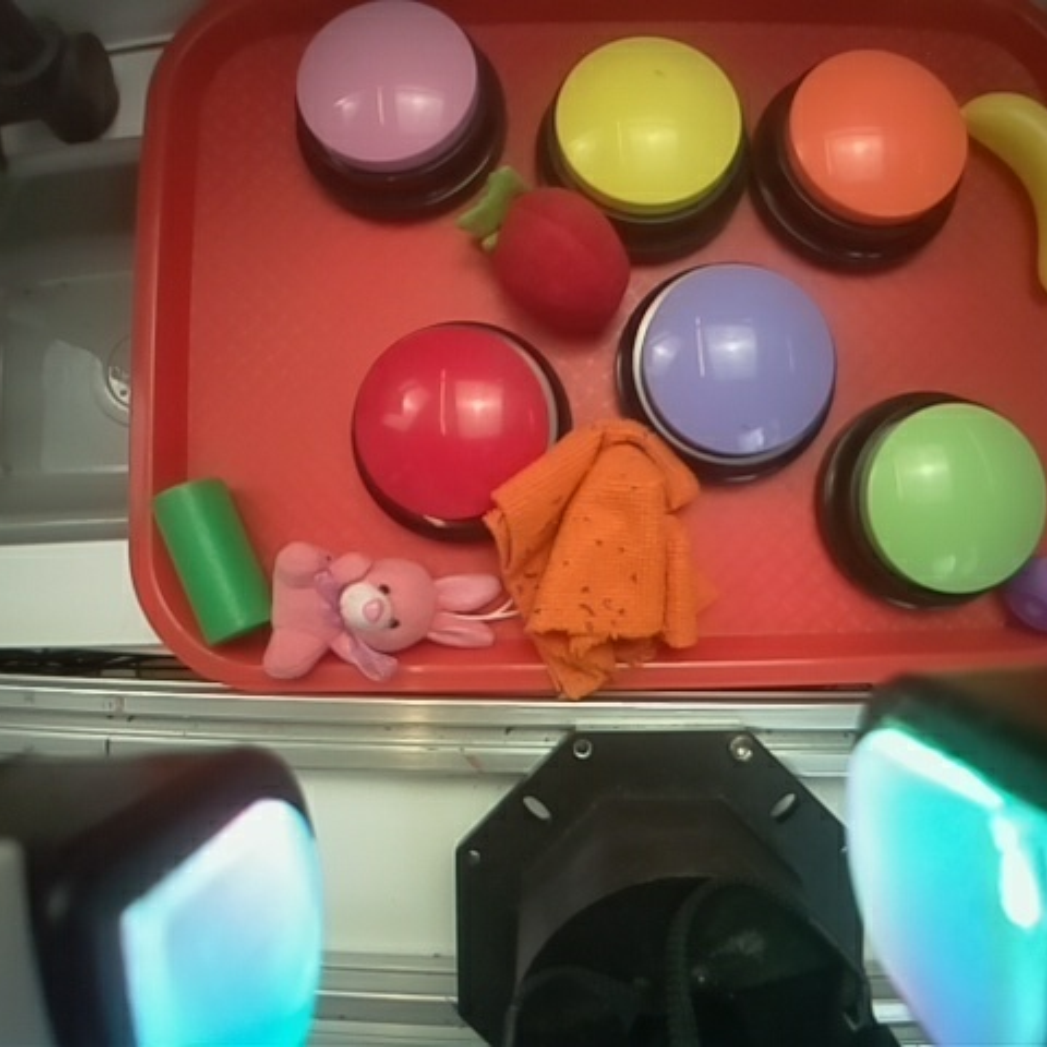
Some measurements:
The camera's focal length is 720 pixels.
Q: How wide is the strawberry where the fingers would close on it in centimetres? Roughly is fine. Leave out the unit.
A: 4
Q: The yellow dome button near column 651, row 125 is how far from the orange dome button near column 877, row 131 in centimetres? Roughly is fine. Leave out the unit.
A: 9
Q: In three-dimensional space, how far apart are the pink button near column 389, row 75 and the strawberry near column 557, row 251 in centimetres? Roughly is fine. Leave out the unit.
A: 10
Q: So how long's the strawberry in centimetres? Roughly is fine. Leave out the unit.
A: 7
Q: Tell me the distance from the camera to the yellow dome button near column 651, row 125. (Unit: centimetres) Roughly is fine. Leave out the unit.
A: 26
